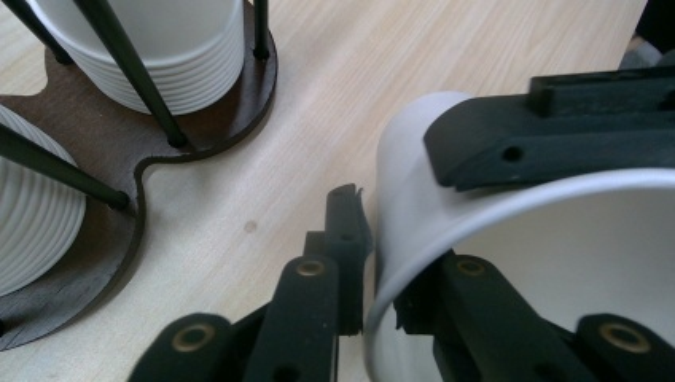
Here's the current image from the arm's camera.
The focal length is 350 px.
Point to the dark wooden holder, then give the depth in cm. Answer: (120, 152), 16.0cm
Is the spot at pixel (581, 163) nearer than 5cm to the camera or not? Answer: no
